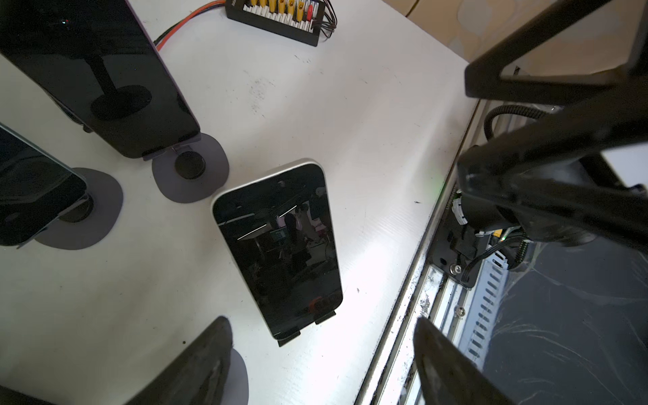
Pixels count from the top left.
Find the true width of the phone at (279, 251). 6.8 cm.
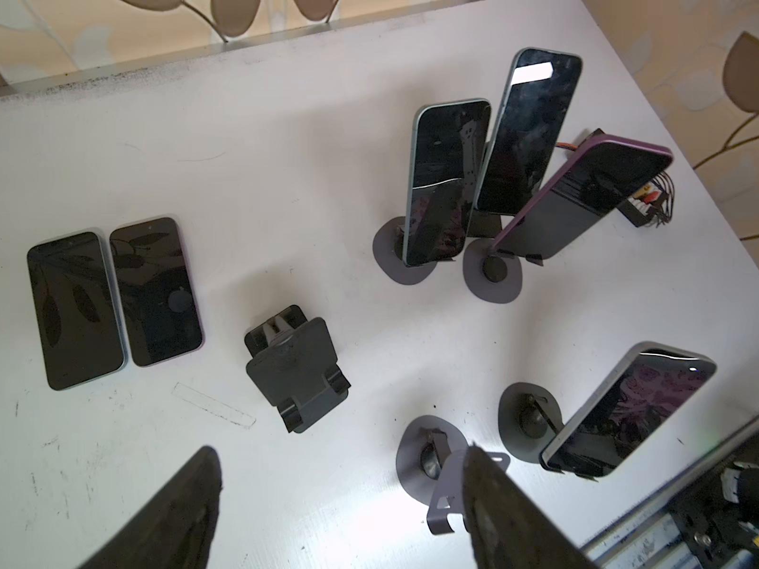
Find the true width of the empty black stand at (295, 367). 6.8 cm.
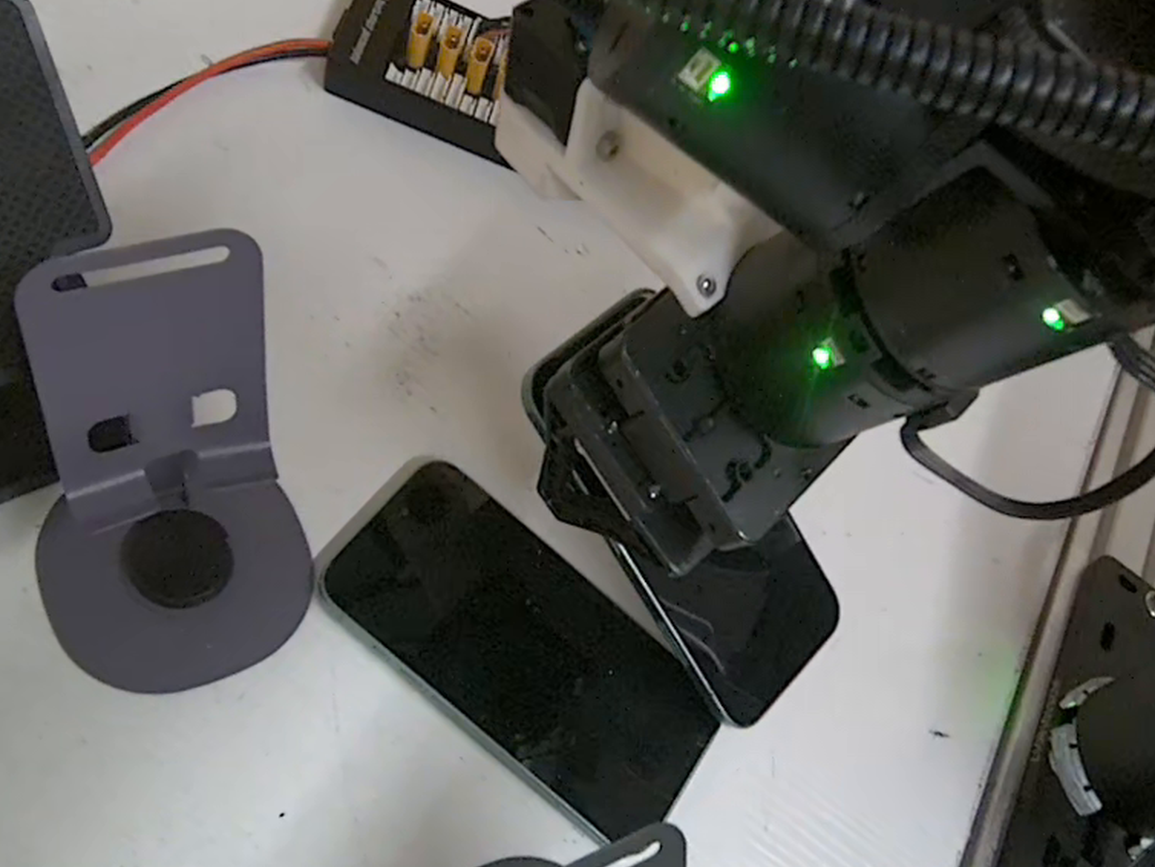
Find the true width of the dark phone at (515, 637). 7.0 cm.
